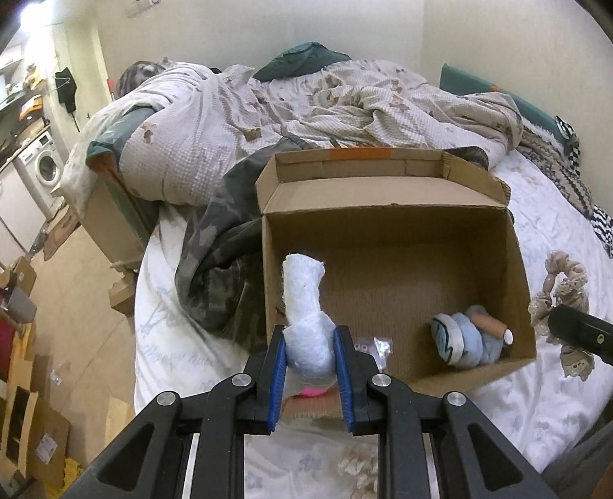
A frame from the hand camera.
1. I'm trying to figure out if point (259, 80) or point (219, 112) is closer to the camera. Which?
point (219, 112)
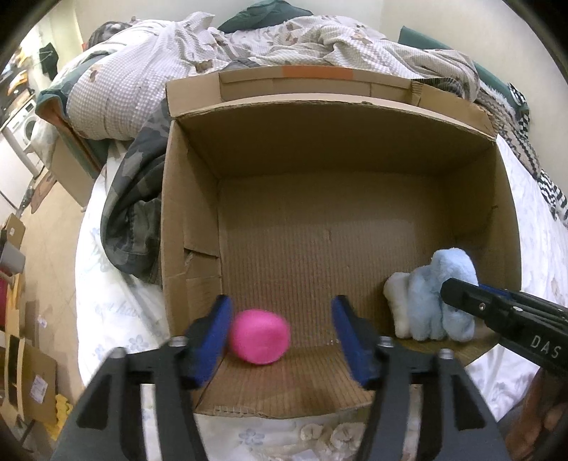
2. I'm trying to figure out if point (193, 173) or point (117, 250) is closer to the camera. Which?
point (193, 173)
